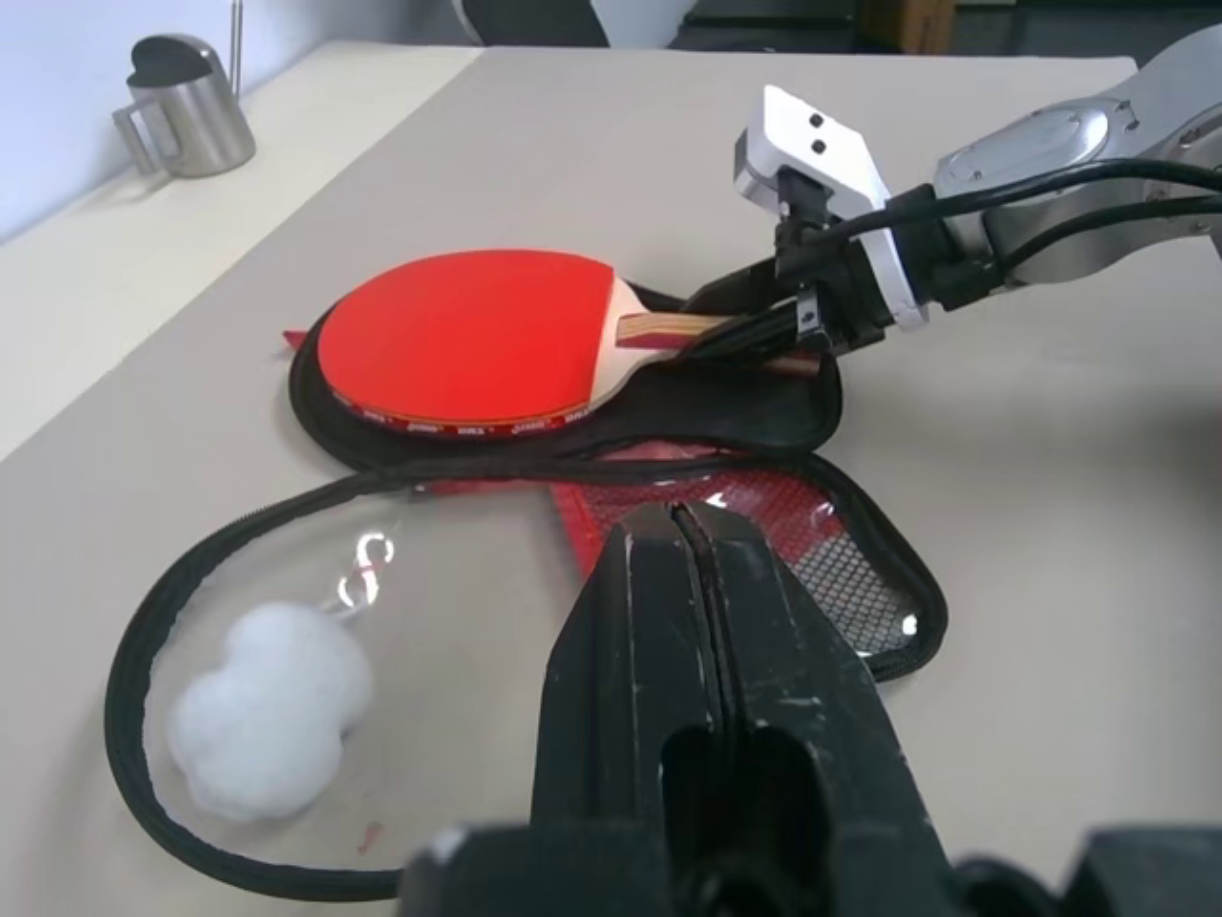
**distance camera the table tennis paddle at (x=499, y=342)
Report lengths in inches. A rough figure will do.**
About 14 inches.

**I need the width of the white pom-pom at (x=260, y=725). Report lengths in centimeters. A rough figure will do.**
About 5 centimeters.

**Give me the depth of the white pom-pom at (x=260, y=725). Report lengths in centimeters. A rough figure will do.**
About 22 centimeters.

